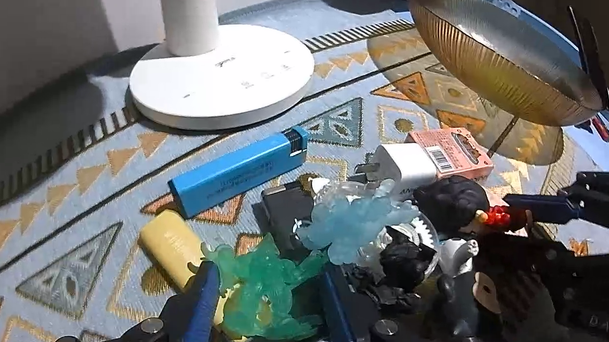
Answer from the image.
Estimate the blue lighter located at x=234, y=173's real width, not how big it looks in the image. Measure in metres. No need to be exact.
I'd put it at 0.02 metres.

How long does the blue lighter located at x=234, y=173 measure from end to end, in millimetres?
I'd put the blue lighter located at x=234, y=173 at 79 millimetres.

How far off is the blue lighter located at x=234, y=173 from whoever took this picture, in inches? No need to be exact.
Around 6 inches.

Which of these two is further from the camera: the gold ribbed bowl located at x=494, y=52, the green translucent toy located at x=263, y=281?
Looks like the gold ribbed bowl.

